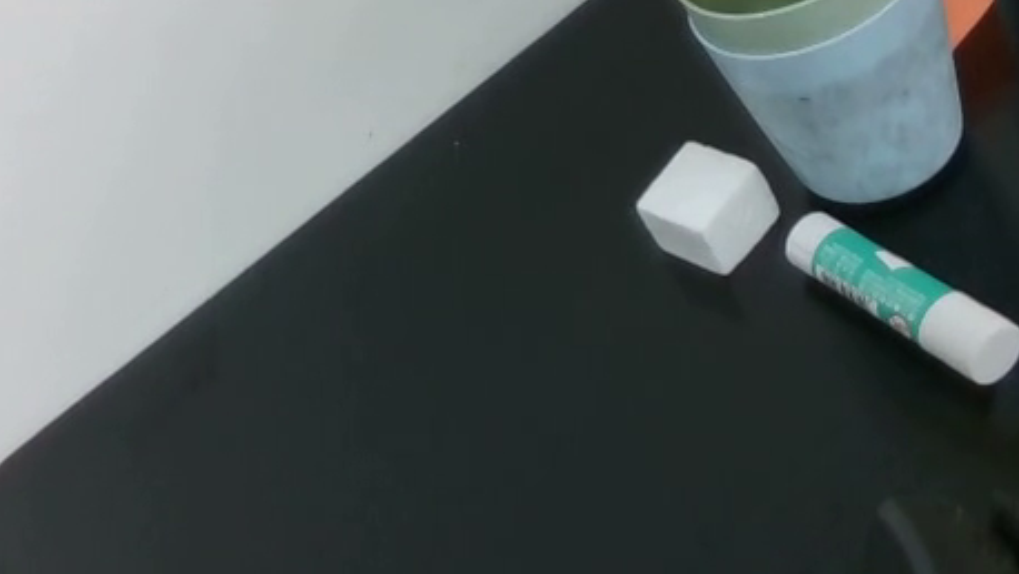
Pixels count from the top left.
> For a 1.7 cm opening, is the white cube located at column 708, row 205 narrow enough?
Nope
